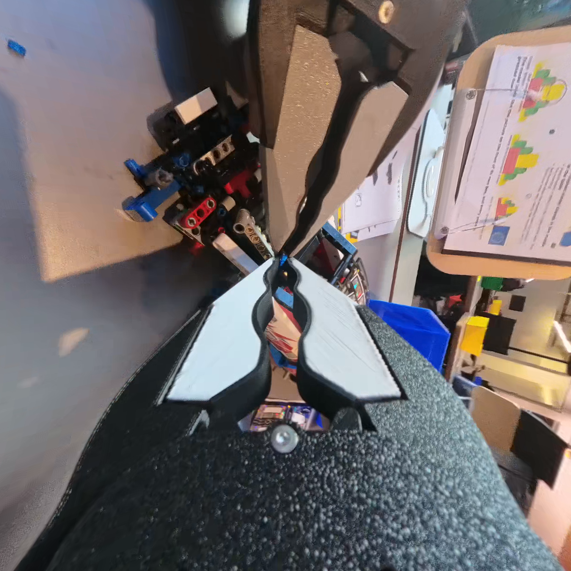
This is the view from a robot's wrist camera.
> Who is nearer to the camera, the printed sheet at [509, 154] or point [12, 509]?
point [12, 509]
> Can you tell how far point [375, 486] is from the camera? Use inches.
around 1.8 in
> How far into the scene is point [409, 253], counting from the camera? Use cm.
around 52.6 cm
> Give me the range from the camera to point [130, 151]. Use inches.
around 5.1 in
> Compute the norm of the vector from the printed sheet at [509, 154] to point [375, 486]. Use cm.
around 51.1 cm
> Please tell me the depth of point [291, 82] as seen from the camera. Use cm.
around 9.5 cm
